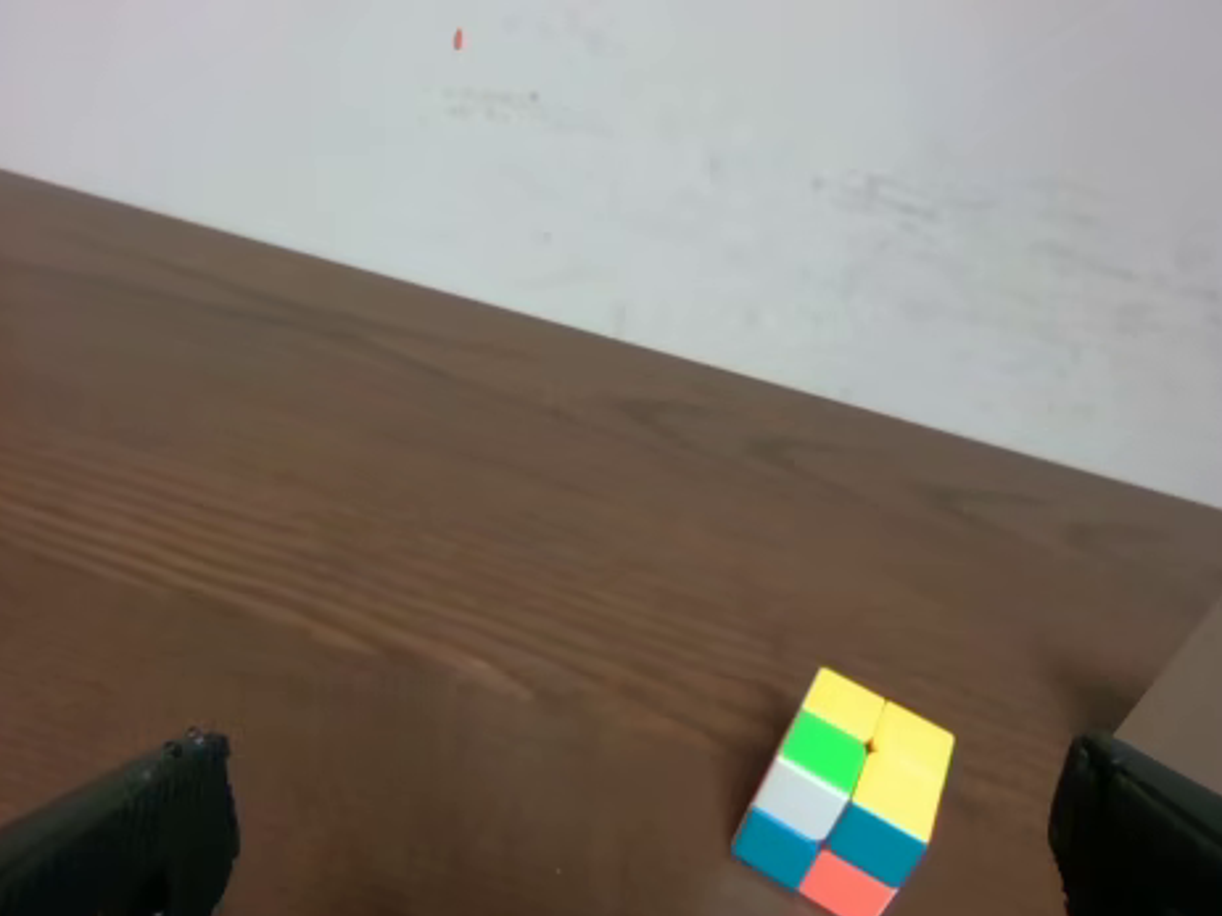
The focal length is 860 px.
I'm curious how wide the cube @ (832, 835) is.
1.9 in.
